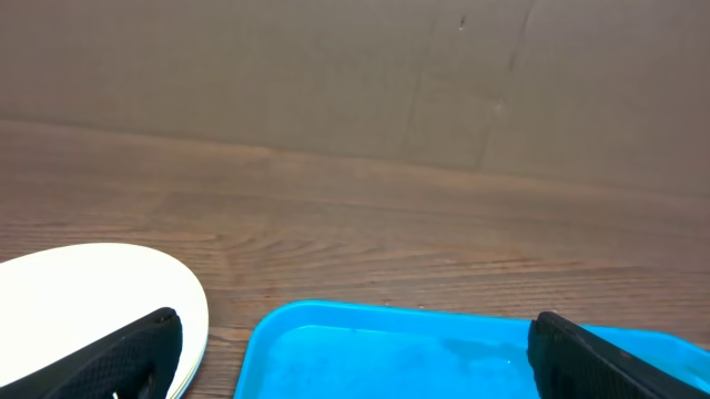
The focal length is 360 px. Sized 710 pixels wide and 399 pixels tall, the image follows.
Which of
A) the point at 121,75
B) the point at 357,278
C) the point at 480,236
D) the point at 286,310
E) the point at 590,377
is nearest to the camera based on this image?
the point at 590,377

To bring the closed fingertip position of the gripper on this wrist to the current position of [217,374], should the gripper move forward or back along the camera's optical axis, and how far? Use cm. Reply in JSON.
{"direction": "forward", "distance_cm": 15.8}

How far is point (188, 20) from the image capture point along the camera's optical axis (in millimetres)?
518

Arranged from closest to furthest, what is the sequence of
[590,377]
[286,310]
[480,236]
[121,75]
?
[590,377], [286,310], [480,236], [121,75]

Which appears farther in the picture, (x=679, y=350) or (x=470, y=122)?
(x=470, y=122)

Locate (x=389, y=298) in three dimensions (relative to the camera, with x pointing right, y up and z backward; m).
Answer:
(0.032, -0.094, -0.345)

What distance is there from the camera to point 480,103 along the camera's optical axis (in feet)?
2.002

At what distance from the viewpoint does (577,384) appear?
0.252ft

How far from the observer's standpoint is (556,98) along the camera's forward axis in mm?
615

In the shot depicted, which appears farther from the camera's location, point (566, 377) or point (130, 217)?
point (130, 217)

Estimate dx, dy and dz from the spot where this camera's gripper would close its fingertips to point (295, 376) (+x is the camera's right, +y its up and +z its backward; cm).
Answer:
(-4.3, -9.2, -16.1)

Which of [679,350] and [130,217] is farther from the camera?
[130,217]

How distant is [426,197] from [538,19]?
0.328 m

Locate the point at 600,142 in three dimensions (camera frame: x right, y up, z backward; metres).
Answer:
(0.453, 0.108, -0.663)

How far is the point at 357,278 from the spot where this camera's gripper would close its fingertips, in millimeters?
271

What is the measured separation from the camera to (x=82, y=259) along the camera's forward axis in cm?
28.8

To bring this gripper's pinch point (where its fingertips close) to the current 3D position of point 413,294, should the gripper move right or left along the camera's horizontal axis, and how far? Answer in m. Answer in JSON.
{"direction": "right", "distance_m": 0.057}

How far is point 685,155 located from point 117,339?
0.927m

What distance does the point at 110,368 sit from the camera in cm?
6.9

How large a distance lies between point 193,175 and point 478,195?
0.425 meters

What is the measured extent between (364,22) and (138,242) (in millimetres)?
423

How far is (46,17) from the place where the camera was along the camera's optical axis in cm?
50.6

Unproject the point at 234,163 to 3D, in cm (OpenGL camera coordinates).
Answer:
(-18.4, 5.6, -54.3)

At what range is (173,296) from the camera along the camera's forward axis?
276mm

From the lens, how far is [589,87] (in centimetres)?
61.0

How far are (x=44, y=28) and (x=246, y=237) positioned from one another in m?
0.452

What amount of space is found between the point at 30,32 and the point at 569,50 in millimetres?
816
